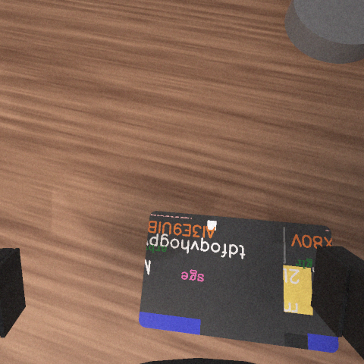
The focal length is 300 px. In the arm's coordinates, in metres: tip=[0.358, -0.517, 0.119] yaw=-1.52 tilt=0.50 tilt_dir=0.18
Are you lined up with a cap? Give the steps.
Cap: pixel (338, 28)
Spot straight below the gripper: (169, 275)
Offset right in the image: about 0.091 m
Offset up in the image: about 0.122 m
Image right, in the arm's axes = (cos(yaw), sin(yaw)) = (cos(-1.52), sin(-1.52)) = (0.051, -0.999)
Image up, in the arm's axes = (-sin(yaw), cos(yaw)) = (0.999, 0.051)
Move = offset right * image right + offset up * image up = 0.091 * (0.051, -0.999) + 0.122 * (0.999, 0.051) = (0.127, -0.085) m
Target = tip + move = (0.358, -0.517) + (0.127, -0.085) = (0.485, -0.602) m
Length of the move = sqrt(0.127^2 + (-0.085)^2) = 0.153 m
Lined up (within 0.02 m)? 0.153 >= 0.02, so no
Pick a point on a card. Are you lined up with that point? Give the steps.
Card: pixel (234, 280)
Spot straight below the gripper: (169, 275)
Offset right in the image: about 0.030 m
Offset up in the image: about -0.003 m
Image right, in the arm's axes = (cos(yaw), sin(yaw)) = (cos(-1.52), sin(-1.52)) = (0.051, -0.999)
Image up, in the arm's axes = (-sin(yaw), cos(yaw)) = (0.999, 0.051)
Move = offset right * image right + offset up * image up = 0.030 * (0.051, -0.999) + (-0.003) * (0.999, 0.051) = (-0.001, -0.030) m
Target = tip + move = (0.358, -0.517) + (-0.001, -0.030) = (0.357, -0.547) m
Length of the move = sqrt((-0.001)^2 + (-0.030)^2) = 0.030 m
Lined up (within 0.02 m)? 0.030 >= 0.02, so no
